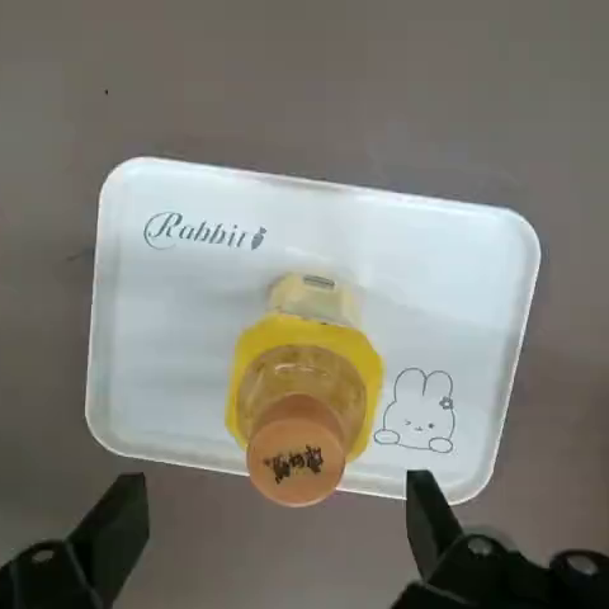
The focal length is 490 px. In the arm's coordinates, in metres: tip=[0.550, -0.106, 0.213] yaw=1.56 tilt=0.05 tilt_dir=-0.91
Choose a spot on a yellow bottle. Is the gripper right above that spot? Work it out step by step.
Yellow bottle: pixel (307, 371)
Where the gripper would land: (280, 478)
Gap right in the image: about 0.008 m
Gap up in the image: about 0.029 m
Image right, in the arm's axes = (cos(yaw), sin(yaw)) = (cos(1.56), sin(1.56)) = (0.011, 1.000)
Image up, in the arm's axes = (-sin(yaw), cos(yaw)) = (-1.000, 0.011)
Move = gap right * image right + gap up * image up = 0.008 * (0.011, 1.000) + 0.029 * (-1.000, 0.011) = (-0.029, 0.008) m
New position = tip + move = (0.550, -0.106) + (-0.029, 0.008) = (0.521, -0.098) m
Distance to move = sqrt((-0.029)^2 + 0.008^2) = 0.030 m
Lined up (within 0.02 m)? 0.030 >= 0.02, so no
